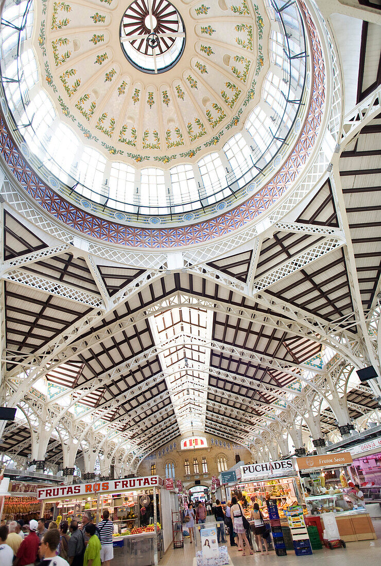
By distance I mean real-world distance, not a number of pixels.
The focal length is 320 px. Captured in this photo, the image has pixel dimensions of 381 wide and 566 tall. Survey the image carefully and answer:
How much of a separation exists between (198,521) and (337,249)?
24.7 metres

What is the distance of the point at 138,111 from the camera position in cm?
2250

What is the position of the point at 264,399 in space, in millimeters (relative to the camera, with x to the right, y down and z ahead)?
(7686, 12132, 33625)

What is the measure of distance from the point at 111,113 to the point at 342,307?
19.3 metres

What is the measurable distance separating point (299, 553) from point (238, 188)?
16506 millimetres

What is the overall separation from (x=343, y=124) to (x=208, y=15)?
13.7 m

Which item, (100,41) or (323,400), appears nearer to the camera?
(100,41)

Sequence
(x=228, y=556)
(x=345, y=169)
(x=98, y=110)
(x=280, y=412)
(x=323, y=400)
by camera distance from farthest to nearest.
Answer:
(x=280, y=412), (x=323, y=400), (x=98, y=110), (x=345, y=169), (x=228, y=556)

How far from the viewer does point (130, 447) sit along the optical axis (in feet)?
158

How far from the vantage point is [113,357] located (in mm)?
24766

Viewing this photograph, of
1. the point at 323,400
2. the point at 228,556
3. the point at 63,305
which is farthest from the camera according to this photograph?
the point at 323,400

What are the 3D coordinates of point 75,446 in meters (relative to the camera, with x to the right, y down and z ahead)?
(-9.73, 13.93, 27.45)

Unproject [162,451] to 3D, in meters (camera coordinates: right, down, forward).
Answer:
(-5.04, 30.26, 58.00)

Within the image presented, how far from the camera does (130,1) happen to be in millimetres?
19094

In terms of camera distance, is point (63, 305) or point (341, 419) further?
point (341, 419)

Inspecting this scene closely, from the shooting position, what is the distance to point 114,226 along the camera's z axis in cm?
1814

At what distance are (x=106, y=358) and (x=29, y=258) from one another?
1222 centimetres

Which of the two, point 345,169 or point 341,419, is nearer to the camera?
point 345,169

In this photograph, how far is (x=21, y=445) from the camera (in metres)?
33.8

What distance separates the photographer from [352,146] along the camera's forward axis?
12094mm

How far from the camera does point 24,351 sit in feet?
59.0

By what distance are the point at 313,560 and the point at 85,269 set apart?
1485 centimetres

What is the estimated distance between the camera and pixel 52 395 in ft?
78.3
